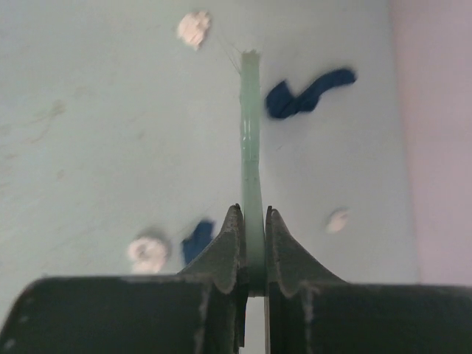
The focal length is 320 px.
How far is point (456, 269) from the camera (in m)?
0.559
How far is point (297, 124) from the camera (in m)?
0.402
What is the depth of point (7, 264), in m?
0.269
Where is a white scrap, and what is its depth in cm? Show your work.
Pixel: (194, 26)
Opposite edges: (182, 20), (205, 33)
Span in the image = √((205 - 182)² + (33 - 20)²) = 26 px
Real span ≈ 2.4 cm
Depth = focal length · real span / span in the image = 320 · 2.4 / 26 = 29.5 cm
